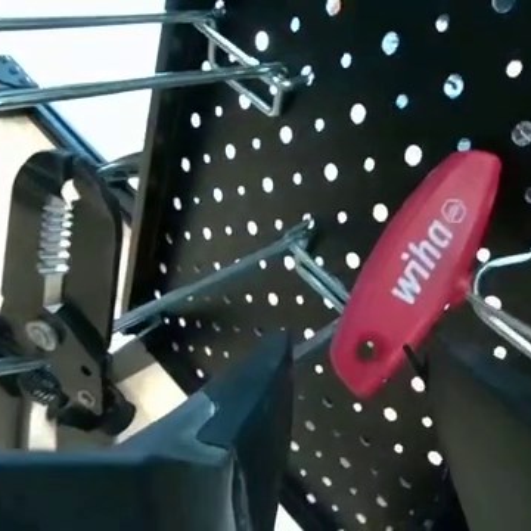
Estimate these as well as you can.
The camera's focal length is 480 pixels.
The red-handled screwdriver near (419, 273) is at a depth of 12.5 cm.
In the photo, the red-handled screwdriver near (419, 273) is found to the right of the gripper.
